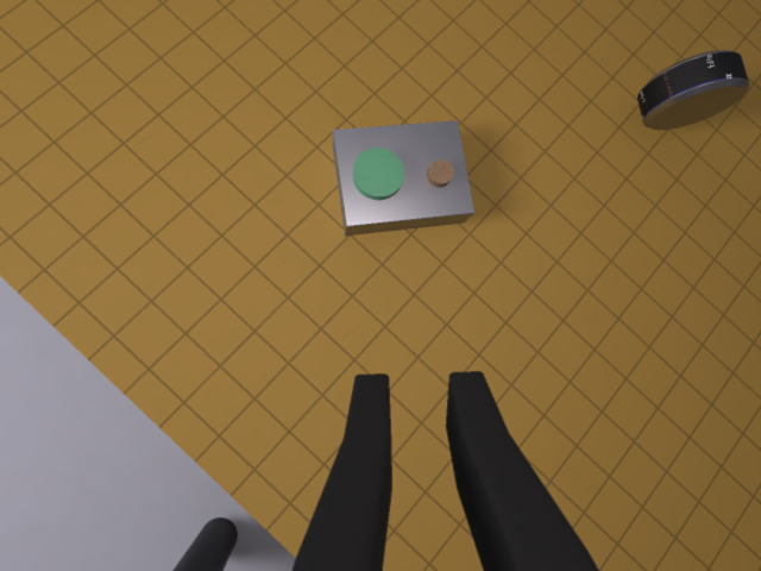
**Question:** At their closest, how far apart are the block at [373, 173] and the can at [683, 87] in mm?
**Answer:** approximately 188 mm

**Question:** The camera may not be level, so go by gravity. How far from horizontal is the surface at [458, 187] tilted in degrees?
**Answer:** approximately 0°

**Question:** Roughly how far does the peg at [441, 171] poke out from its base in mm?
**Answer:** approximately 9 mm

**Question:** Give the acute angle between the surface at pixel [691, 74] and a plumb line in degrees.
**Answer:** approximately 49°

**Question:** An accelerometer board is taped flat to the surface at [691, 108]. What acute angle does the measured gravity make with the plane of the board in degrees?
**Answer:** approximately 0°

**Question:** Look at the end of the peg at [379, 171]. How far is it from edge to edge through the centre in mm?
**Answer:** approximately 44 mm

